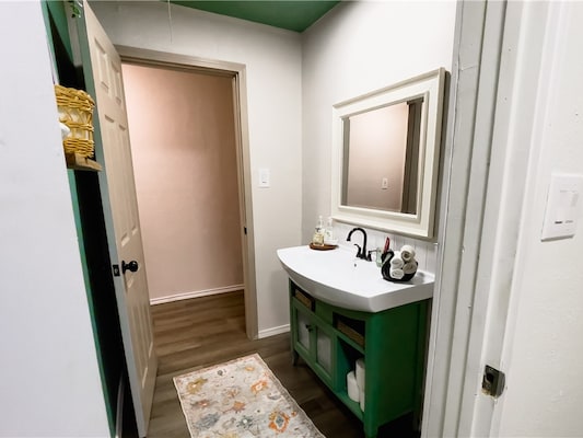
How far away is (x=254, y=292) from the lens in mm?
2172

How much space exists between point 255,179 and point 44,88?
167 centimetres

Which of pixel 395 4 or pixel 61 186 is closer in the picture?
pixel 61 186

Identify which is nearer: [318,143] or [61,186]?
[61,186]

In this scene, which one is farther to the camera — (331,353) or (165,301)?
(165,301)

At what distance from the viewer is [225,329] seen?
2381 mm

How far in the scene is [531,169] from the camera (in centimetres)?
42

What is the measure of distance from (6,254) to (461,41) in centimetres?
75

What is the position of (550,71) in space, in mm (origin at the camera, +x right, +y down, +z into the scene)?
(359, -205, 399)

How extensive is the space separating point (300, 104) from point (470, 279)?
77.0 inches

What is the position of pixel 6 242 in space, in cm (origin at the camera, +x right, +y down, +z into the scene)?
(-39, 3, 36)

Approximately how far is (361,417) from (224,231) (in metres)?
2.18

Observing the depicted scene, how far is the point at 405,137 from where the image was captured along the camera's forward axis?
1.44 m

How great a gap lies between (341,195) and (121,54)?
1582 millimetres

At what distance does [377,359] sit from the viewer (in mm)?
1234

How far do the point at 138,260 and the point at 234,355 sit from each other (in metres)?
1.01

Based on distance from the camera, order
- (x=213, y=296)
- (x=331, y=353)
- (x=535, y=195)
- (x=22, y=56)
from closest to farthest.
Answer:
(x=22, y=56)
(x=535, y=195)
(x=331, y=353)
(x=213, y=296)

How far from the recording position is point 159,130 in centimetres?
259

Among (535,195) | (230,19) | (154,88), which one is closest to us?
(535,195)

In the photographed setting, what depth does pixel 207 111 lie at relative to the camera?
2.75m

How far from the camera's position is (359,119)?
1.67m

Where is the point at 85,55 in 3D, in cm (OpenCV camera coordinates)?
(-79, -62, 102)

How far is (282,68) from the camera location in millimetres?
2046
